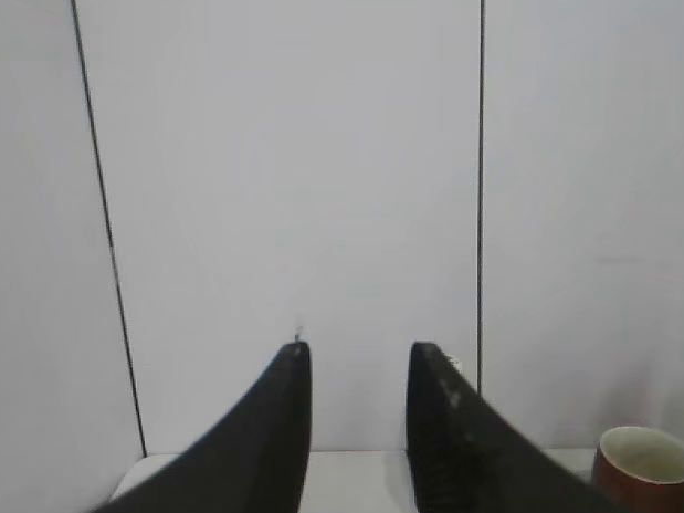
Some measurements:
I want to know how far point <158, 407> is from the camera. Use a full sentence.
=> Looking through the camera, point <158, 407> is about 26.0in away.
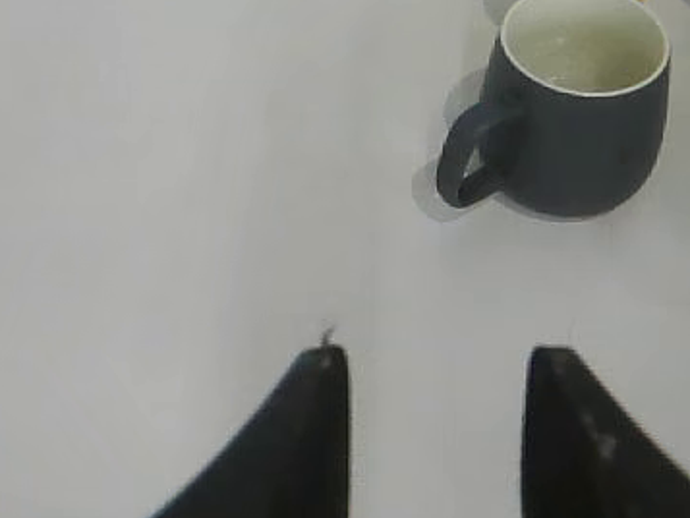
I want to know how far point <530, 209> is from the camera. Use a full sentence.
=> Looking through the camera, point <530, 209> is about 17.7in away.
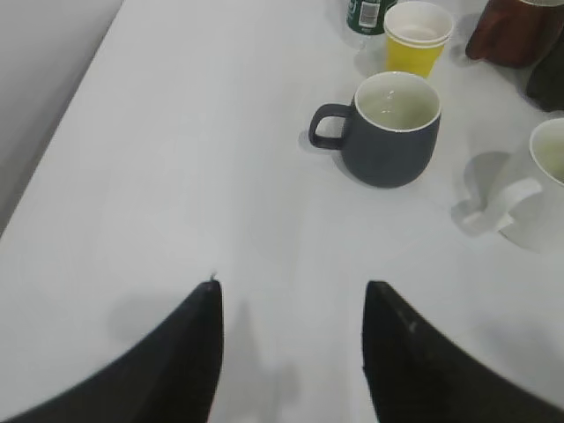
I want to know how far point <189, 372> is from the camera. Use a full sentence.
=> Looking through the camera, point <189, 372> is about 3.4in away.
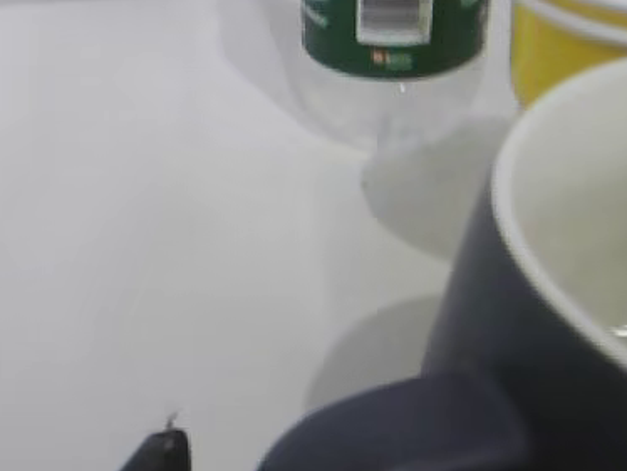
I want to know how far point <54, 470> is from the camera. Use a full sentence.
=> Looking through the camera, point <54, 470> is about 6.6in away.
